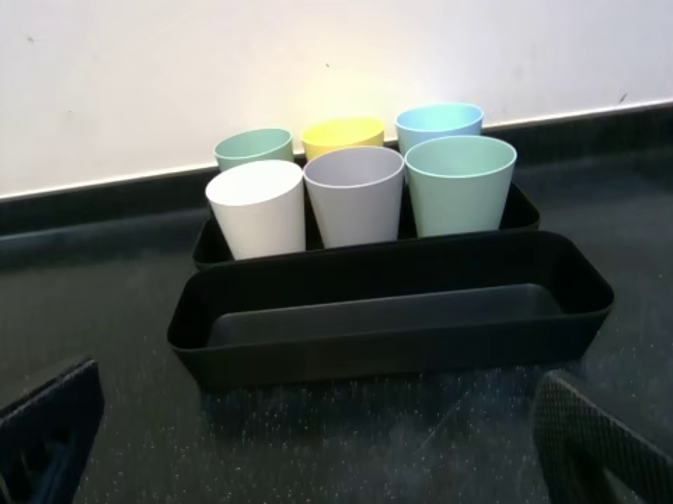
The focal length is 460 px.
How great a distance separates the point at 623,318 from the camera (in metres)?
0.308

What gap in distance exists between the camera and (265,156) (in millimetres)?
395

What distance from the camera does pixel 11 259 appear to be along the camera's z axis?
0.470 metres

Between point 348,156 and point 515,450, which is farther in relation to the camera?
point 348,156

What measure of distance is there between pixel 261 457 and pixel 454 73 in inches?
15.13

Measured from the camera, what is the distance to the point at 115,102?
0.448 metres

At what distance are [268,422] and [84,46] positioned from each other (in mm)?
392

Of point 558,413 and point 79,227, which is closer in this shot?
point 558,413

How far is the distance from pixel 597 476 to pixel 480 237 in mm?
246

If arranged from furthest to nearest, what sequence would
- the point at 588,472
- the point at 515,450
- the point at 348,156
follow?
the point at 348,156, the point at 515,450, the point at 588,472

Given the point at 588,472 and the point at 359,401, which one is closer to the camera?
the point at 588,472

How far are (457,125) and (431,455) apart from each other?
11.29 inches

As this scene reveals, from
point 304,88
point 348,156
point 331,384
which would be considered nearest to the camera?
point 331,384

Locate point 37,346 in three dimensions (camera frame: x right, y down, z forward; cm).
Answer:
(-24.3, 7.7, 34.5)

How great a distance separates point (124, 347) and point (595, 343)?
0.324 m

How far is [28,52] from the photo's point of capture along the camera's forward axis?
41.5cm

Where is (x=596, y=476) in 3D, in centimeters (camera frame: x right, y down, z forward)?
(4.6, 4.0, 8.4)

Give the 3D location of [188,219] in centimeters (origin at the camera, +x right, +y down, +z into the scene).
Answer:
(-16.5, -3.7, 49.3)

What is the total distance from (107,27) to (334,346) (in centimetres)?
37.2

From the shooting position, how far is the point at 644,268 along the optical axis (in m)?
0.347

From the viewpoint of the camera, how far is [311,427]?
0.854ft

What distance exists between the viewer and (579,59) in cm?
45.1

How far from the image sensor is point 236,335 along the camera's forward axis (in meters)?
0.331
